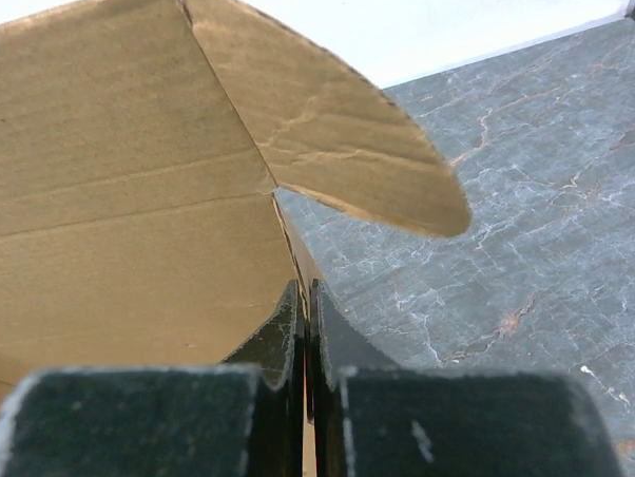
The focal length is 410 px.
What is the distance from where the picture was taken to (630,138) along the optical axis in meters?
0.39

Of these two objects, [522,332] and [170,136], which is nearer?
[170,136]

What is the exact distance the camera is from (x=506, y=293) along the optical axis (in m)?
0.33

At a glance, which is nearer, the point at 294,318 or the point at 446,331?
the point at 294,318

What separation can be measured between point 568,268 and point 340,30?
1.192 feet

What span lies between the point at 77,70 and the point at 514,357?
311 mm

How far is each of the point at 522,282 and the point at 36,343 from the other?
1.117ft

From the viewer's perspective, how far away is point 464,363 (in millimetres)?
305

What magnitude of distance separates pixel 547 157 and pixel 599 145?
47 mm

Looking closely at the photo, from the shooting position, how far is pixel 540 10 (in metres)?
0.50

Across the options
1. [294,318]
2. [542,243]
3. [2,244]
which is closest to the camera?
[294,318]

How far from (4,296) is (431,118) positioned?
0.42 metres

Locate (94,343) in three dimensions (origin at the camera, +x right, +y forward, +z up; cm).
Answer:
(-12.5, 22.7, -5.9)

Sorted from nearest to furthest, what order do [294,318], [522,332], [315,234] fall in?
[294,318] < [522,332] < [315,234]

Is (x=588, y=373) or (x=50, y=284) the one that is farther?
(x=588, y=373)

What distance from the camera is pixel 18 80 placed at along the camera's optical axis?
10.9 centimetres

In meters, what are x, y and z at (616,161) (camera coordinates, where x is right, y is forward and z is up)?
(0.272, 0.374, 0.069)

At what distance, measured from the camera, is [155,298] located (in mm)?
191

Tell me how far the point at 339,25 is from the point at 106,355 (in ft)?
1.43

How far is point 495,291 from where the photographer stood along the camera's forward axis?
1.088 ft

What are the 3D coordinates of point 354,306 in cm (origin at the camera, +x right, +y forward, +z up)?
(3.2, 35.5, -5.8)

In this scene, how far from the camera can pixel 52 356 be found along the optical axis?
241 millimetres

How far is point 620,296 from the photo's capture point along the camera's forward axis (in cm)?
30.5
